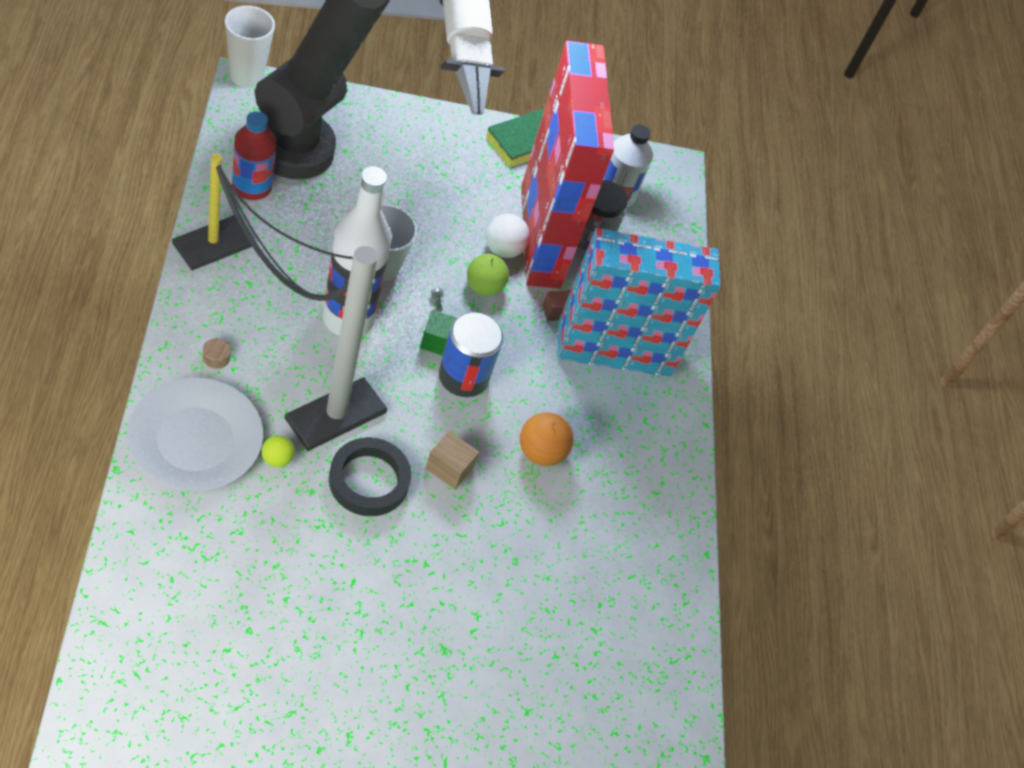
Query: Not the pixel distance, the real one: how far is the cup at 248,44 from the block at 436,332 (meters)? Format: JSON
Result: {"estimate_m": 0.56}
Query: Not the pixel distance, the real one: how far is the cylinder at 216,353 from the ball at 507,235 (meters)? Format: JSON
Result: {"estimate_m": 0.47}
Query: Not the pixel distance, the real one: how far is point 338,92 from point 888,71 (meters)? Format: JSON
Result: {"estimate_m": 2.06}
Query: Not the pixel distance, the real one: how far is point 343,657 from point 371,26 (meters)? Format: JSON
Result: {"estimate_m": 0.84}
